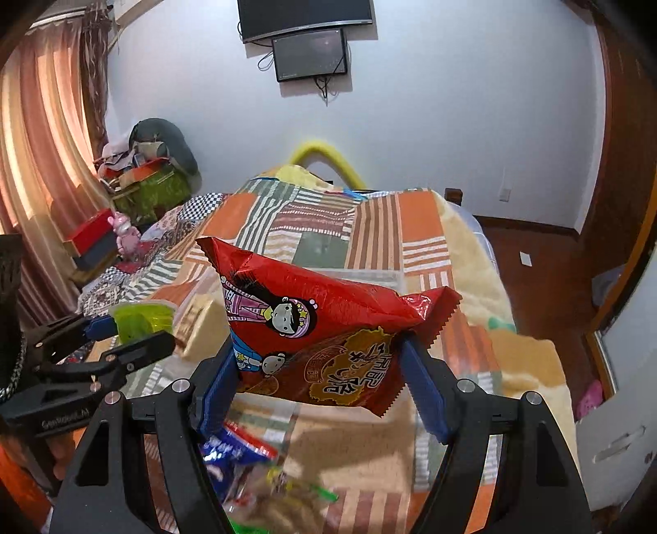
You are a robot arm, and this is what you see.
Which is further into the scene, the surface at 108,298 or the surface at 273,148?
the surface at 273,148

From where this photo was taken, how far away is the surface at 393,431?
~19.9 centimetres

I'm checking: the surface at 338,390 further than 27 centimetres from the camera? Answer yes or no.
no

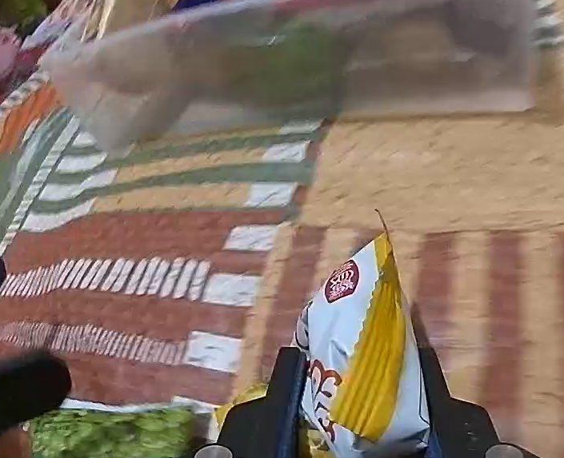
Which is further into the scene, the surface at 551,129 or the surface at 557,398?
the surface at 551,129

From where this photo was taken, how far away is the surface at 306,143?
~19.8 centimetres

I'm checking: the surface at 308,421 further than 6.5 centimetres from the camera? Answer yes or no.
yes

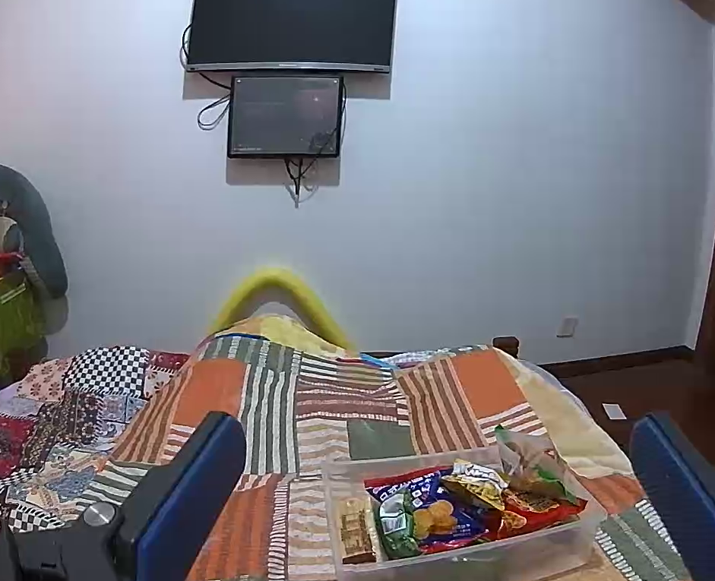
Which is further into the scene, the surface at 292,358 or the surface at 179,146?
the surface at 179,146

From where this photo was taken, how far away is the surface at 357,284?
~174.0 centimetres

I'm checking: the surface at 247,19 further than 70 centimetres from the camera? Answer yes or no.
yes

